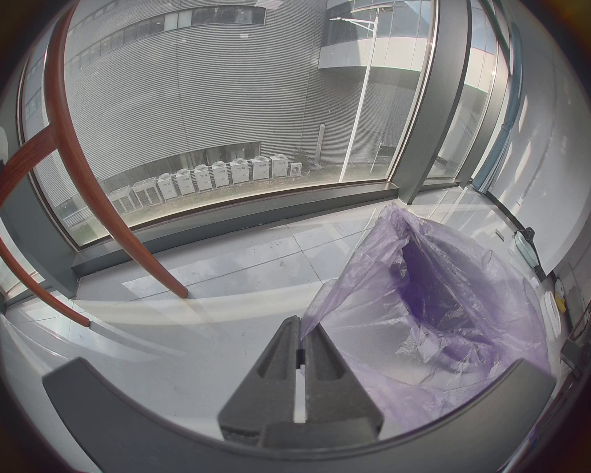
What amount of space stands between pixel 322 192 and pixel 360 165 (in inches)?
9.03

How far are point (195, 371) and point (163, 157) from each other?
1.526ft

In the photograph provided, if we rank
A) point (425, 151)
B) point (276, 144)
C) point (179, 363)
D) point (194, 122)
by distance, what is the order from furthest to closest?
1. point (425, 151)
2. point (276, 144)
3. point (194, 122)
4. point (179, 363)

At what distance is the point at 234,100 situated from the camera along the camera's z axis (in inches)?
11.18

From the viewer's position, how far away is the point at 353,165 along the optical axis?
594mm

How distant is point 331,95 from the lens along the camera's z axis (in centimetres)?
36.0

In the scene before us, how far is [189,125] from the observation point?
27.9 cm

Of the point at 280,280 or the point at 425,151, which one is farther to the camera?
the point at 425,151

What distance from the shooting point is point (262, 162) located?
0.432m

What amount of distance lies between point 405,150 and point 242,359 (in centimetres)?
96.9

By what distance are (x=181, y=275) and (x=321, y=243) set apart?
389mm

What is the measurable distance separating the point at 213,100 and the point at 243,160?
0.174m

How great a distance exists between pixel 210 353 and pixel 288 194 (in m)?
0.488

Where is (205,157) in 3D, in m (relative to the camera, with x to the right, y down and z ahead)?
(-0.227, -0.203, 0.347)

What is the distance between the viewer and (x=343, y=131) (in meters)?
0.468

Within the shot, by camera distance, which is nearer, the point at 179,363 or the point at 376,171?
the point at 179,363

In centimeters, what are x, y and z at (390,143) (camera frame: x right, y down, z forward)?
(43.1, -42.5, 58.9)

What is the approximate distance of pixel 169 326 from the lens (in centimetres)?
25.6

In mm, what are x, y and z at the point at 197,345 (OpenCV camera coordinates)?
(-189, 210, 246)

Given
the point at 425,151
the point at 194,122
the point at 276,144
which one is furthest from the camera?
the point at 425,151

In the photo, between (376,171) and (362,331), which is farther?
(376,171)

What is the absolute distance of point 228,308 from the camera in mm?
305

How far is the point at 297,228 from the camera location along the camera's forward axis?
1.627 ft
